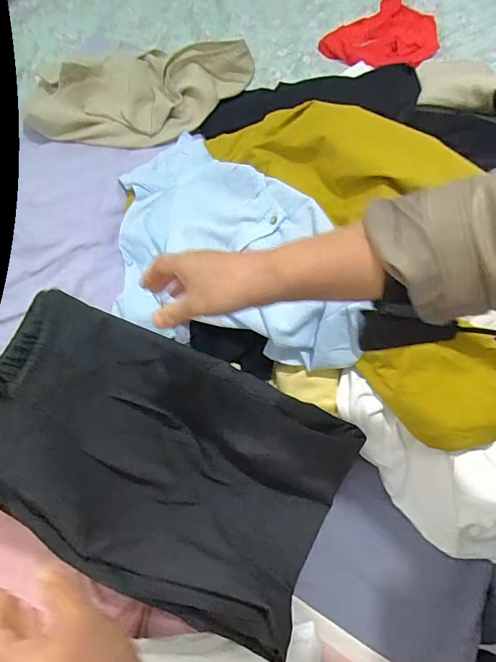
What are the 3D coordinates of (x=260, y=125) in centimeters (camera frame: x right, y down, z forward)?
(2.0, -32.4, 69.5)

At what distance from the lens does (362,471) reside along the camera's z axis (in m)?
0.657

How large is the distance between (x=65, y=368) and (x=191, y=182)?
428 mm

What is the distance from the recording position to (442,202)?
271mm

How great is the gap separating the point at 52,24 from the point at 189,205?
0.596 m

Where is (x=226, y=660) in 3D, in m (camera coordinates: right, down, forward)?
(-0.024, 0.370, 0.494)

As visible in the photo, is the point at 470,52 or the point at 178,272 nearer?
the point at 178,272

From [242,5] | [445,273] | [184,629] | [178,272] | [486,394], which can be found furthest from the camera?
[242,5]

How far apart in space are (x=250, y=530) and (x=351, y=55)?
946 mm

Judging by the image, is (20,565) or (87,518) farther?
(20,565)

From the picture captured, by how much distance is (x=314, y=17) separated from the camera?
965 millimetres

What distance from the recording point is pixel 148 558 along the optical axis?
45.4 centimetres

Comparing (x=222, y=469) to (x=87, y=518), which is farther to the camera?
(x=222, y=469)

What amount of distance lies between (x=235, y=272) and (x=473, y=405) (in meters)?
0.447

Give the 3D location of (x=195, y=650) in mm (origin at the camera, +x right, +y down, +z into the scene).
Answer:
(-60, 365, 501)

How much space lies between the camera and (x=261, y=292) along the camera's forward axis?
325 mm

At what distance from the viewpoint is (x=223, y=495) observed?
57.4cm

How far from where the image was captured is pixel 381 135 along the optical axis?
57.3cm

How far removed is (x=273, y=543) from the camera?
58.2 cm

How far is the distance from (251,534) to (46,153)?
70.9cm

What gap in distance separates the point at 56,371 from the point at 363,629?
1.691 ft

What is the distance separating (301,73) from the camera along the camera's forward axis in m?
0.960

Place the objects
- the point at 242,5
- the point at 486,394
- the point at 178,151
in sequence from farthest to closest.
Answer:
the point at 242,5, the point at 178,151, the point at 486,394
